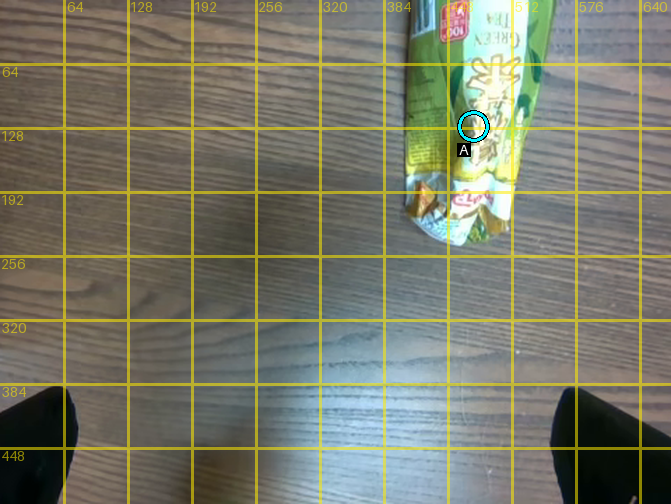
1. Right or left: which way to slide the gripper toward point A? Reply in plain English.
Right, that's it.
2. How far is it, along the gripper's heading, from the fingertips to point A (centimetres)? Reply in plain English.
Close to 13.1 cm.
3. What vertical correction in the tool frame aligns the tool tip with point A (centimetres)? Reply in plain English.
Estimate: 3.5 cm up.
